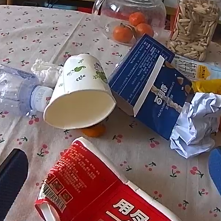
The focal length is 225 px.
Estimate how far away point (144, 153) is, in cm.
26.2
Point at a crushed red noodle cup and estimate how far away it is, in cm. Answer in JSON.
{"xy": [112, 216], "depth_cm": 17.1}
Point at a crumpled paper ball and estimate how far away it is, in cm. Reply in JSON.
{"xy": [199, 121], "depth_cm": 24.5}
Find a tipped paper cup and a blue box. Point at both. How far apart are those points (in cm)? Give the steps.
Tipped paper cup: pixel (81, 95), depth ≈ 22.9 cm
Blue box: pixel (152, 88), depth ≈ 26.5 cm
Offset in the image plane ≈ 7.9 cm
Depth offset = 26.5 - 22.9 = 3.6 cm
Total distance = √(offset in the image plane² + depth offset²) = √(7.9² + 3.6²) = 8.7 cm
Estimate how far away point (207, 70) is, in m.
0.356
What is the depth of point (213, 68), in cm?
35.7
